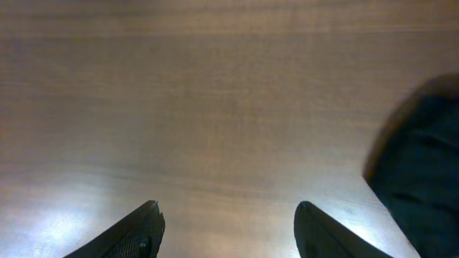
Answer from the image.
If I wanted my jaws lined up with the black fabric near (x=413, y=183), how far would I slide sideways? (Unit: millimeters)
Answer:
247 millimetres right
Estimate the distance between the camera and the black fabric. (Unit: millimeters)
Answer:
307 millimetres
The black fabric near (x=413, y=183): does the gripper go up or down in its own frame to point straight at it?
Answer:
down
